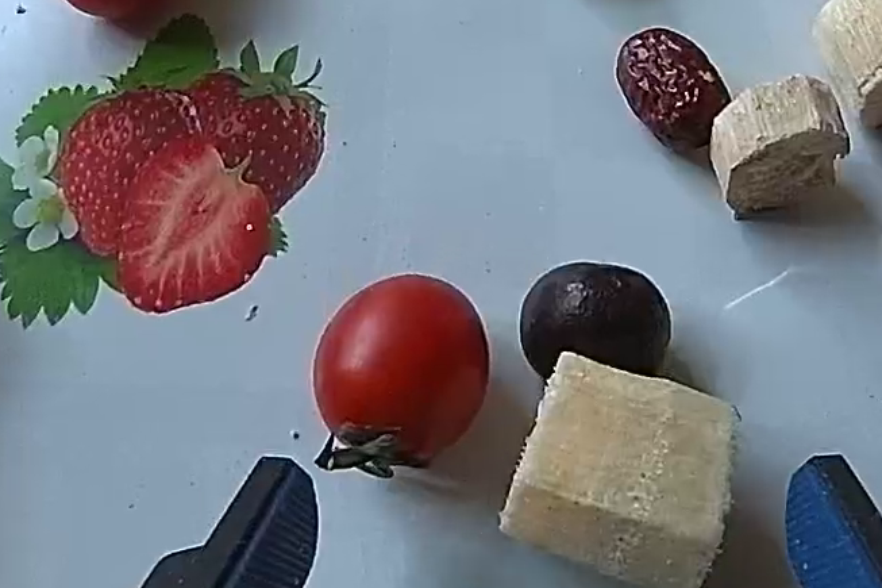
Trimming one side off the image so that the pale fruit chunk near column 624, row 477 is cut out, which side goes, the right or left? Right
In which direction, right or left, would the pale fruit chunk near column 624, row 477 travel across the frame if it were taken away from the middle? Right
